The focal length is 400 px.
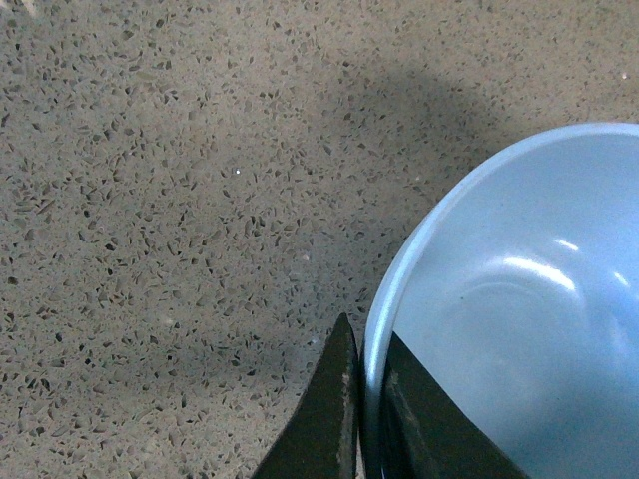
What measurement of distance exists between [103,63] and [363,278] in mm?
108

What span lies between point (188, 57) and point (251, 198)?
51 millimetres

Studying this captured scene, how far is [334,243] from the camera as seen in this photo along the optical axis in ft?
0.454

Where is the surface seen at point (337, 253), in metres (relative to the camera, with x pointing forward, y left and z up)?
(0.138, -0.006, -0.003)

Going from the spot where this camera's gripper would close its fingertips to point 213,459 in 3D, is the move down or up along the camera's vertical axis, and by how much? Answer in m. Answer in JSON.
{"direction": "down", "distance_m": 0.042}

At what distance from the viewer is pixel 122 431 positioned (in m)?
0.110

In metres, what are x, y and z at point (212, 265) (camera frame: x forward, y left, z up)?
(0.124, 0.033, -0.006)

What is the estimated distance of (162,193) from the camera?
122mm

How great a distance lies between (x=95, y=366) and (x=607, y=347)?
16.4 centimetres

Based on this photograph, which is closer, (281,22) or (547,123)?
(281,22)

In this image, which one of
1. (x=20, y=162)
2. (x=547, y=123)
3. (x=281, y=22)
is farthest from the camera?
(x=547, y=123)

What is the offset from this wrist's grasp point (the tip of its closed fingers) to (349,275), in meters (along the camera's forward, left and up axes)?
(0.037, -0.002, 0.011)

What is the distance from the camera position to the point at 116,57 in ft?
0.404

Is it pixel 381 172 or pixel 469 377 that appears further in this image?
pixel 381 172

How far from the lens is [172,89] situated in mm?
127

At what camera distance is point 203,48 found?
0.133 m

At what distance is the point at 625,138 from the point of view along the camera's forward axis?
95 millimetres

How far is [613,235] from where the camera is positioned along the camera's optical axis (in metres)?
0.128

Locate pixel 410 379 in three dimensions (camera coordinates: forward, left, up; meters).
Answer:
(0.075, -0.017, -0.025)

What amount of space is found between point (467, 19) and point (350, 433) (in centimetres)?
18.0

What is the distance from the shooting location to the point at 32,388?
10.5cm

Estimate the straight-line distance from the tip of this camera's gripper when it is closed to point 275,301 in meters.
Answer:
0.036

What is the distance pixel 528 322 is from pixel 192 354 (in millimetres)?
111

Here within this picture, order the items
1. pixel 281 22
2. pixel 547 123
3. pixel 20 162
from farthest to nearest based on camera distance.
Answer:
1. pixel 547 123
2. pixel 281 22
3. pixel 20 162

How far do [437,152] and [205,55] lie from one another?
0.093 meters

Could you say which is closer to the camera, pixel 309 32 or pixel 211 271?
pixel 211 271

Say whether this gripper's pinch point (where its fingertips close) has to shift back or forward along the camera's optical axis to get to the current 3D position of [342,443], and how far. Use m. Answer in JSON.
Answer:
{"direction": "back", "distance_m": 0.041}
